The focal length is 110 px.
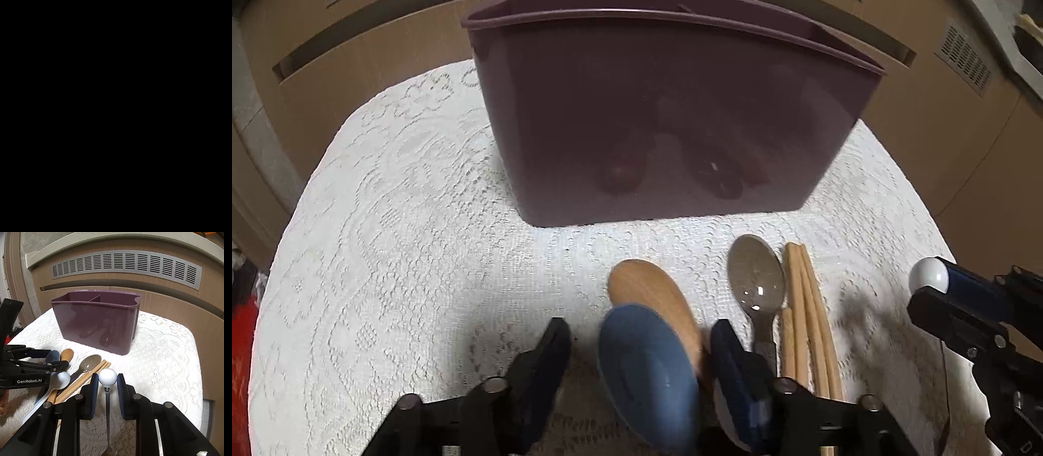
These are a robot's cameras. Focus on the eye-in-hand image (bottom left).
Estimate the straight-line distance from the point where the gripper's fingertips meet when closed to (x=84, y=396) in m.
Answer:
0.051

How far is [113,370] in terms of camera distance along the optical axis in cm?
11.7

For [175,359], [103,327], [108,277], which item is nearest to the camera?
[103,327]

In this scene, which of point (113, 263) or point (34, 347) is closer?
point (34, 347)

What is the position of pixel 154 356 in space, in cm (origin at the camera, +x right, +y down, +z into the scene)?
(9.0, 2.6, 21.1)

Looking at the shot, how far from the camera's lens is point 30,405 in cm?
12.5

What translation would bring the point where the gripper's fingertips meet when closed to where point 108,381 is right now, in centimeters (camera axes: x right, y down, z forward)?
(0.0, -0.2, -1.8)

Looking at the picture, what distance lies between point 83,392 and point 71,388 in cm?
8.7

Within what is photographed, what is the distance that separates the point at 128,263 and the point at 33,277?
558mm

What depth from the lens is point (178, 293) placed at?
255mm

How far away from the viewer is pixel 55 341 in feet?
0.827

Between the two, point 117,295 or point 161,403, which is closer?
point 161,403

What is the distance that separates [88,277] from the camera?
0.331 metres

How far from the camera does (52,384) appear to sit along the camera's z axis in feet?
0.483

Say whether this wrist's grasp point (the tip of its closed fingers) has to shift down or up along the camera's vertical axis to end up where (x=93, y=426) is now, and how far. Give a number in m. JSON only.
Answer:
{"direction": "down", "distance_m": 0.075}

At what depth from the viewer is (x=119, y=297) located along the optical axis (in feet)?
0.690

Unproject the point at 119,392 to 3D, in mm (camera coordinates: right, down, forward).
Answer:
(8, 44, 91)

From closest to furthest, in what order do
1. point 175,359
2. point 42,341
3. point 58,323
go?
point 175,359 < point 58,323 < point 42,341

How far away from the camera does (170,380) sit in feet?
0.550

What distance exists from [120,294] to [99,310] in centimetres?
7.8

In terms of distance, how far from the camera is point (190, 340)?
0.249 meters

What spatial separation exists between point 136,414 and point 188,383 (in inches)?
6.55

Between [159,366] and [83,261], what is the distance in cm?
40.7

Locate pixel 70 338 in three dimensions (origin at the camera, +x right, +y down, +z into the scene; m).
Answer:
(-0.100, -0.013, 0.246)

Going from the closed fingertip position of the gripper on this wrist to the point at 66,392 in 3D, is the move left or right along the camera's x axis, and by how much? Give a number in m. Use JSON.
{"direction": "left", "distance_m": 0.069}

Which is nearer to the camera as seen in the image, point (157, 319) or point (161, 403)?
point (161, 403)

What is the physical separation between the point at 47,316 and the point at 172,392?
18.74 inches
